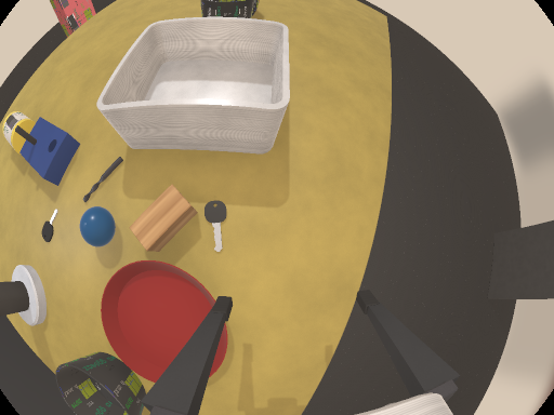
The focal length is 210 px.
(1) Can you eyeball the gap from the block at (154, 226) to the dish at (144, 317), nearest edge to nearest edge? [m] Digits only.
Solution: 0.008
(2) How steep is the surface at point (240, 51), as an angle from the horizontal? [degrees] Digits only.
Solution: 90
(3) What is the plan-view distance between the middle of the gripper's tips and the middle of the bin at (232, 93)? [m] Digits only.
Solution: 0.243
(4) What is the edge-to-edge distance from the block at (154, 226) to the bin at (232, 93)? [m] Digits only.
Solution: 0.053
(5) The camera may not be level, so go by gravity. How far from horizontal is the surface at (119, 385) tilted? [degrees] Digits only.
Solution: 82
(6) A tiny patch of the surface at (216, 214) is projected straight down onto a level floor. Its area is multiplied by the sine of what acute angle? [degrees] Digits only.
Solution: 90
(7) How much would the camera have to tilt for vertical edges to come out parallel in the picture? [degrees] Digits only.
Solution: 74
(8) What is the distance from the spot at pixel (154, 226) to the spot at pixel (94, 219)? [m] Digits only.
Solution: 0.068
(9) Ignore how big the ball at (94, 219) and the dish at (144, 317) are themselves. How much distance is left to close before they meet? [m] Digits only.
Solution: 0.032
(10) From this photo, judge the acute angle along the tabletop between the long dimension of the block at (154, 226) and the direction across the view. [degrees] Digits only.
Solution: 47
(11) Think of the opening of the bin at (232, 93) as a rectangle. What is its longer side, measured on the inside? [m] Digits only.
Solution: 0.176
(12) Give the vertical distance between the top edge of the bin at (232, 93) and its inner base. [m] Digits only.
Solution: 0.075
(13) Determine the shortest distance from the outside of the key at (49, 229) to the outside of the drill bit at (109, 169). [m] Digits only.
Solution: 0.057
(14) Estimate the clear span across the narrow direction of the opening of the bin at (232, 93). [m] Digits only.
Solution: 0.154
